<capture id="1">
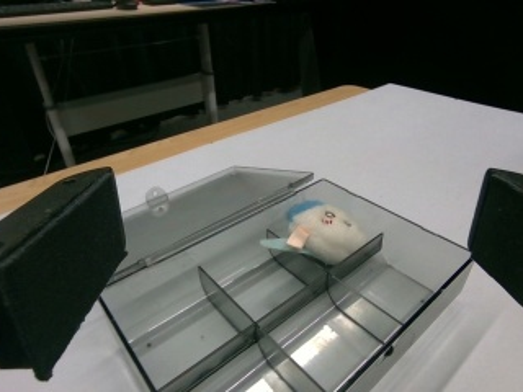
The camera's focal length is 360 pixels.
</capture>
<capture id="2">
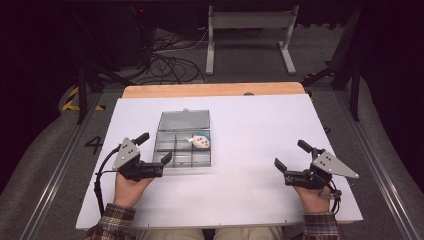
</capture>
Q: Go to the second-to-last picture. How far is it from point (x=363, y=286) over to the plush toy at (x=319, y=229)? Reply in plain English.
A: Roughly 5.3 cm in a straight line.
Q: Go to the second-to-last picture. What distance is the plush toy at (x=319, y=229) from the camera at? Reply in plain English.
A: It's roughly 23.4 cm from the lens.
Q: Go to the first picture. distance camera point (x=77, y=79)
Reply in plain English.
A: It's 194.0 cm away.
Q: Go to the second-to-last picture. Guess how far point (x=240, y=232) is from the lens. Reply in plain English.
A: Roughly 24.9 cm from the viewpoint.
